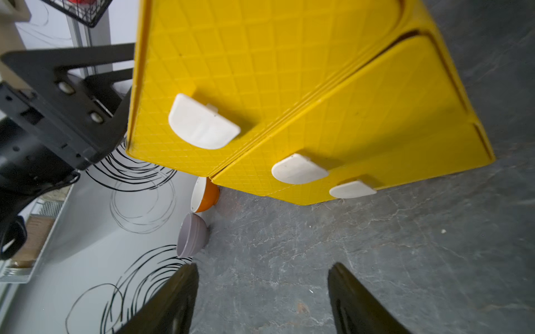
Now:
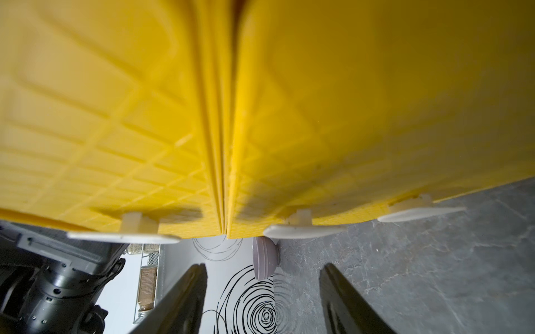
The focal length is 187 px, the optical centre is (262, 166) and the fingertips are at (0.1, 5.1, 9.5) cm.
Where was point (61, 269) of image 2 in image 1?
[10, 152]
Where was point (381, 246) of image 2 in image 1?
[313, 223]
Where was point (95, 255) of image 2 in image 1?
[98, 141]
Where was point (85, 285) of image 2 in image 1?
[29, 183]
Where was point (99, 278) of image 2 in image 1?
[46, 182]
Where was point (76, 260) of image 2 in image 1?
[76, 139]
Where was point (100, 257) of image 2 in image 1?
[101, 145]
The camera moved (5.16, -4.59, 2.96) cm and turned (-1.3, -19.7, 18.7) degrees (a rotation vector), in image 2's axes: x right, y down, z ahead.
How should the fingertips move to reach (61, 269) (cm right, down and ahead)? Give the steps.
In image 1: (10, 152)
Lens distortion: small
Corrected for the turn = (10, 152) rotated by (1.3, 19.7, -18.7) degrees = (142, 202)
Parallax in x = 142 − 61 = 81 px
Pixels from centre = 142 − 262 = -120 px
Depth = (focal length × move right − pixels from centre × move ahead) ÷ parallax = (187 × 5.16 − (-120) × 2.96) ÷ 81 = (964.92 − (-355.2)) ÷ 81 = 1320.12 ÷ 81 = 16.3 cm
Right of the camera ≈ -17.5 cm
Down from the camera ≈ 8.5 cm
From the fingertips = (right, down, depth) − fingertips = (-17.5, 8.5, 16.3) − (0.1, 5.1, 9.5) = (-17.6, 3.4, 6.8) cm
Is that point where the fingertips would close? no
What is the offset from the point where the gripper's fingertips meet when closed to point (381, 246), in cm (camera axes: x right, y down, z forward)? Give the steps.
In image 1: (313, 223)
Lens distortion: small
Corrected for the turn = (313, 223) rotated by (1.3, 19.7, -18.7) degrees = (410, 194)
Parallax in y = 194 − 246 = -52 px
Pixels from centre = 194 − 166 = 28 px
Depth = (focal length × move down − pixels from centre × move ahead) ÷ parallax = (187 × (-4.59) − 28 × 2.96) ÷ (-52) = (-858.33 − 82.88) ÷ (-52) = -941.21 ÷ (-52) = 18.1 cm
Right of the camera ≈ 11.6 cm
Down from the camera ≈ 7.3 cm
From the fingertips = (right, down, depth) − fingertips = (11.6, 7.3, 18.1) − (0.1, 5.1, 9.5) = (11.5, 2.2, 8.6) cm
Is that point where the fingertips would close? no
